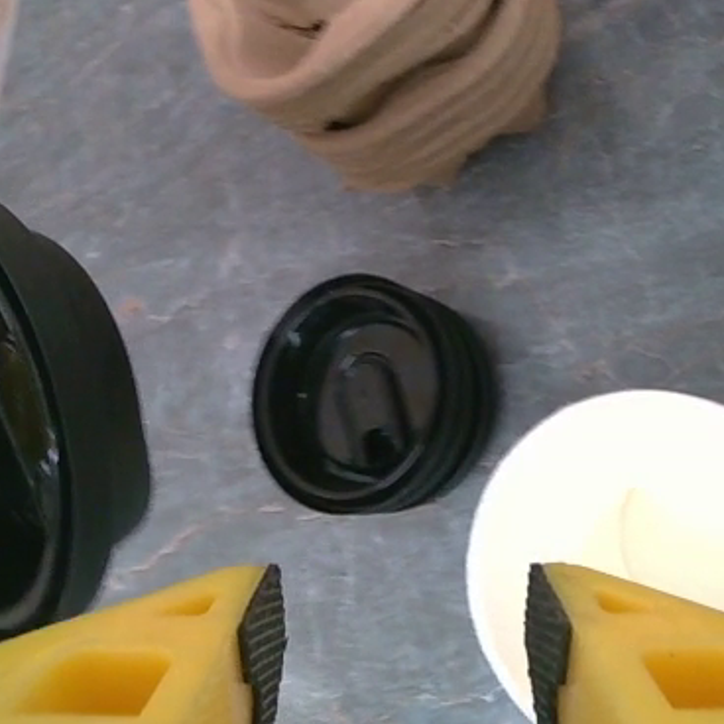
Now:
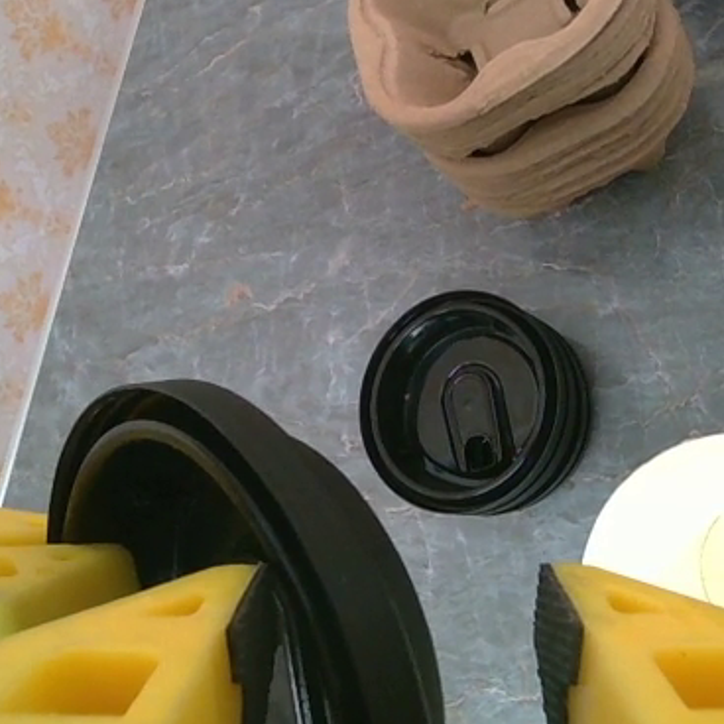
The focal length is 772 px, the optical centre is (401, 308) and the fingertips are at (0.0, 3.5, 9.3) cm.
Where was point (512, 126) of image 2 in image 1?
[364, 91]
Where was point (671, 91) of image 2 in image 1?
[534, 39]
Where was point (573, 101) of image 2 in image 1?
[426, 57]
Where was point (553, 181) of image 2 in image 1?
[424, 149]
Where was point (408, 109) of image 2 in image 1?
[253, 82]
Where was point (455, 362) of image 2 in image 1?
[348, 353]
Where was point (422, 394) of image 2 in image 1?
[320, 391]
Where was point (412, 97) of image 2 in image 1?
[257, 70]
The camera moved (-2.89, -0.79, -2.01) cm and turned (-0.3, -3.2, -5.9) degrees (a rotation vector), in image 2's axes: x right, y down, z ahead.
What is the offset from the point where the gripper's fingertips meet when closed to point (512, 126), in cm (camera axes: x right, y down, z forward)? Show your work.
Same point in image 1: (364, 91)
Lens distortion: small
Corrected for the turn = (364, 91) rotated by (0.3, 3.2, 5.9) degrees = (430, 86)
Parallax in x = 430 - 512 = -82 px
Pixels from centre = 430 - 401 = 29 px
Depth = (focal length * move right - pixels from centre * move ahead) / parallax = (772 * (-2.89) - 29 * (-2.01)) / (-82) = (-2231.08 - (-58.29)) / (-82) = -2172.79 / (-82) = 26.5 cm
Right of the camera = (x - centre x) * depth / focal length = (512 - 401) * 26.5 / 772 = 3.8 cm
Down from the camera = (y - centre y) * depth / focal length = (126 - 308) * 26.5 / 772 = -6.2 cm
Offset = (right, down, depth) - fingertips = (3.8, -6.2, 26.5) - (0.0, 3.5, 9.3) = (3.8, -9.7, 17.2) cm
Is that point where the fingertips would close? no
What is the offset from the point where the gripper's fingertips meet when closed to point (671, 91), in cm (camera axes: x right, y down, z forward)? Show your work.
Same point in image 1: (534, 39)
Lens distortion: small
Corrected for the turn = (534, 39) rotated by (0.3, 3.2, 5.9) degrees = (607, 49)
Parallax in x = 607 - 671 = -64 px
Pixels from centre = 607 - 401 = 206 px
Depth = (focal length * move right - pixels from centre * move ahead) / parallax = (772 * (-2.89) - 206 * (-2.01)) / (-64) = (-2231.08 - (-414.06)) / (-64) = -1817.02 / (-64) = 28.4 cm
Right of the camera = (x - centre x) * depth / focal length = (671 - 401) * 28.4 / 772 = 9.9 cm
Down from the camera = (y - centre y) * depth / focal length = (91 - 308) * 28.4 / 772 = -8.0 cm
Offset = (right, down, depth) - fingertips = (9.9, -8.0, 28.4) - (0.0, 3.5, 9.3) = (9.9, -11.5, 19.1) cm
Is that point where the fingertips would close? no
